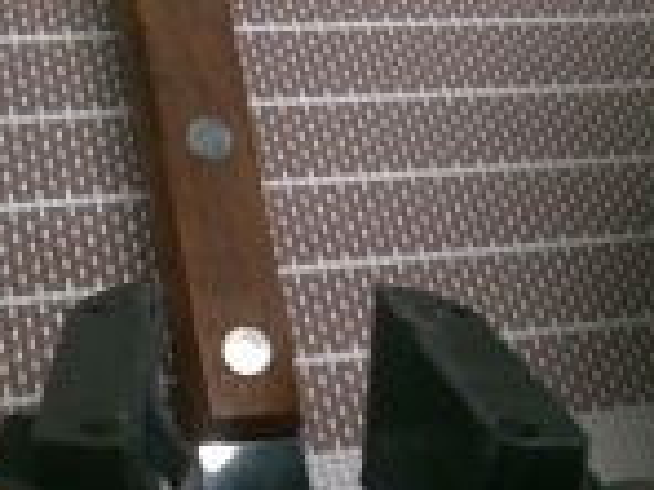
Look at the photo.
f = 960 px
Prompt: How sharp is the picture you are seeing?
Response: The picture is rather soft and blurry, with little fine detail.

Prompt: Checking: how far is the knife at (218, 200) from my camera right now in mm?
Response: 120 mm

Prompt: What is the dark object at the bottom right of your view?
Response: It is one of my gripper's jaws.

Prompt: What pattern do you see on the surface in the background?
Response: A woven pattern with pale lines

